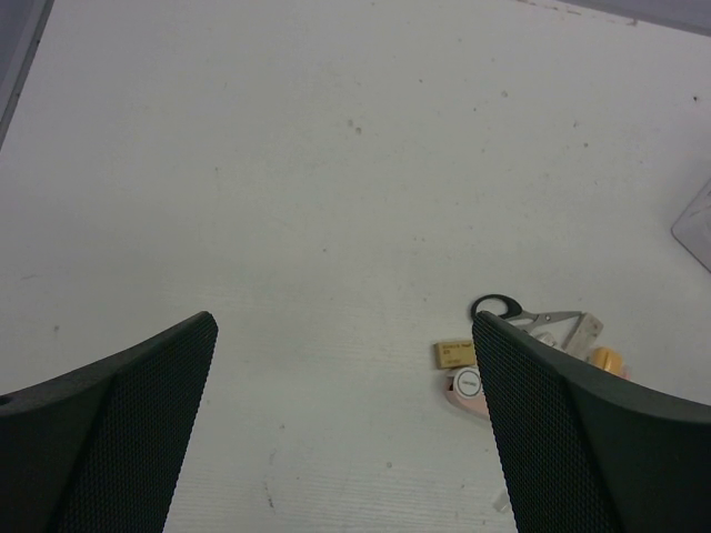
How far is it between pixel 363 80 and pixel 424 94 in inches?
2.65

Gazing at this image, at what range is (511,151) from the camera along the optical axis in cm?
46.4

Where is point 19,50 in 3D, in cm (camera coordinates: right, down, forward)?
(-31.9, -20.4, 39.9)

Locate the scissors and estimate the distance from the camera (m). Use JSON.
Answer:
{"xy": [528, 317], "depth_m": 0.410}

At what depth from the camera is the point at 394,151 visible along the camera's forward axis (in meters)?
0.436

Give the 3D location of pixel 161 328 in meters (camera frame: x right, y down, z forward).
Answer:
(-0.163, 0.047, 0.349)

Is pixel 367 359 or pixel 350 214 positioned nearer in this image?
pixel 367 359

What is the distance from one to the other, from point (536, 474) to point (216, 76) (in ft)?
1.451

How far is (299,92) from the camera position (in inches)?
17.12

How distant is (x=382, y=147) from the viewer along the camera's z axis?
1.427 feet

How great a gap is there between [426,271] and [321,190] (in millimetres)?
124

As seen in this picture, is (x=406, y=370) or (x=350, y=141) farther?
(x=350, y=141)

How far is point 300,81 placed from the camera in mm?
439

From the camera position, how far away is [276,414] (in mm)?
347

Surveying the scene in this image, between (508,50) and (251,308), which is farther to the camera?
(508,50)

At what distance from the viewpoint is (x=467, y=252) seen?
419 mm

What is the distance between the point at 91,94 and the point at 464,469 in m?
0.470

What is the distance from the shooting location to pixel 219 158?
39.9 cm
